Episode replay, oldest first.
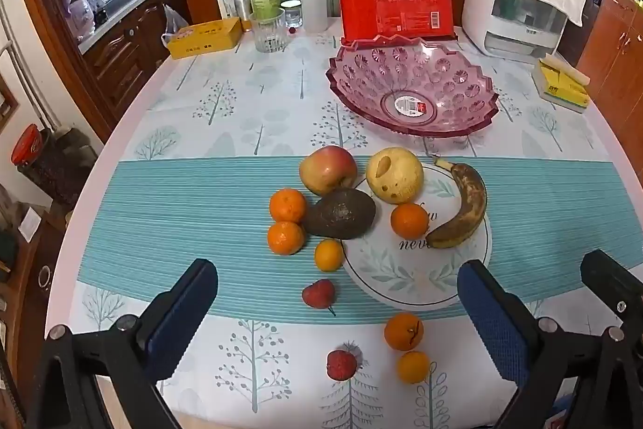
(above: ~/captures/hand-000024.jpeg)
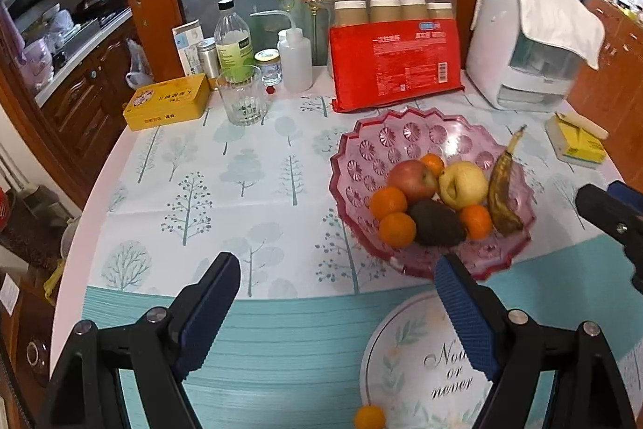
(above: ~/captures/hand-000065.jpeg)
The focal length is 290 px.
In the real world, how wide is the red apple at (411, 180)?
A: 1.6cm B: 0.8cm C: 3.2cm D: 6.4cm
D
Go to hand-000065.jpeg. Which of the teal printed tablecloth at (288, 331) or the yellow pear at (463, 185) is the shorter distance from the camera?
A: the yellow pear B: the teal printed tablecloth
B
